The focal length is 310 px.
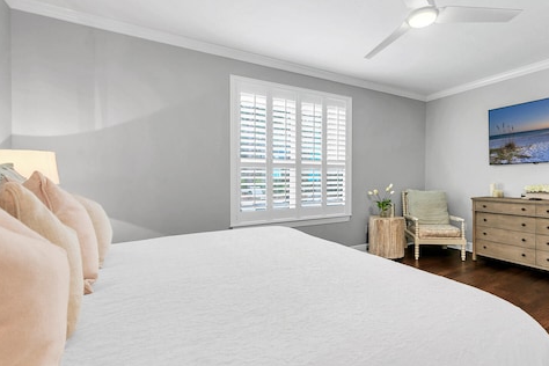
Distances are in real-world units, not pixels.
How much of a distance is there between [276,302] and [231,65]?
3165 mm

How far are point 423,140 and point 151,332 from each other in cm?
524

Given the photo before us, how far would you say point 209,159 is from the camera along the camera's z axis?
3.45 meters

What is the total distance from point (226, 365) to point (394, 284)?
2.29ft

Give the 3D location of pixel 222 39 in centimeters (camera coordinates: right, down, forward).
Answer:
(-50, -145, 336)

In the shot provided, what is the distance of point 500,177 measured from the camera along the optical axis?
3.97 meters

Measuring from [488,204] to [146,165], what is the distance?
13.4ft

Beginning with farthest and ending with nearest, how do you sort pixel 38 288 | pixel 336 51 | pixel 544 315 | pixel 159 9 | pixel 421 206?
pixel 421 206, pixel 336 51, pixel 159 9, pixel 544 315, pixel 38 288

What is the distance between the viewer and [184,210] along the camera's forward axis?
334 cm

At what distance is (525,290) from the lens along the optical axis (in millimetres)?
2741

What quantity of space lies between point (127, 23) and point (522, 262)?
4.91 m

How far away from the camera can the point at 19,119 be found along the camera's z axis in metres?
2.80

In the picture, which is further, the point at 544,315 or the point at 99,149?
the point at 99,149

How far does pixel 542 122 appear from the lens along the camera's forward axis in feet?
11.5

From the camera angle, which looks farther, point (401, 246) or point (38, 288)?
point (401, 246)

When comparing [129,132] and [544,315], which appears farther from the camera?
[129,132]

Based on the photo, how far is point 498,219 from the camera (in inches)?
141

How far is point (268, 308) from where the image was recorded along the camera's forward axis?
94cm

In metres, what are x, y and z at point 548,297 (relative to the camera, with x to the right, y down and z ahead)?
(2.60, 1.08, 2.55)

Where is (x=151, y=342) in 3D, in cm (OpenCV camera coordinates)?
(-30, 40, 77)

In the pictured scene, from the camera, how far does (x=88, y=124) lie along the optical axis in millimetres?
2996

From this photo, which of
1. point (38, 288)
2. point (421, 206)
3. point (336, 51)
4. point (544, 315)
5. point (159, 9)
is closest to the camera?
point (38, 288)

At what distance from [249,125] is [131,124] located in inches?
47.0
